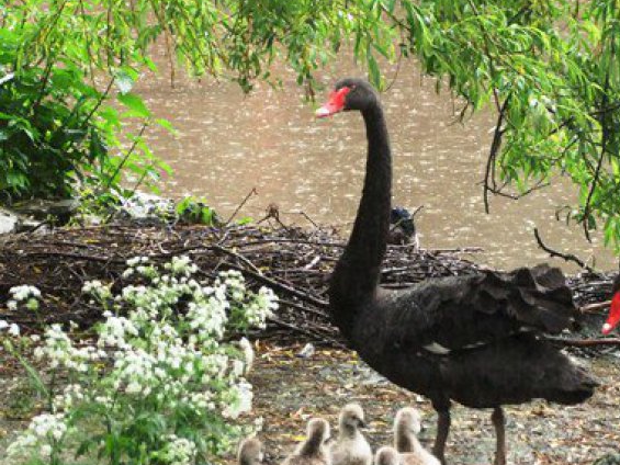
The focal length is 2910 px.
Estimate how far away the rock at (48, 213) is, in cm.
1683.8
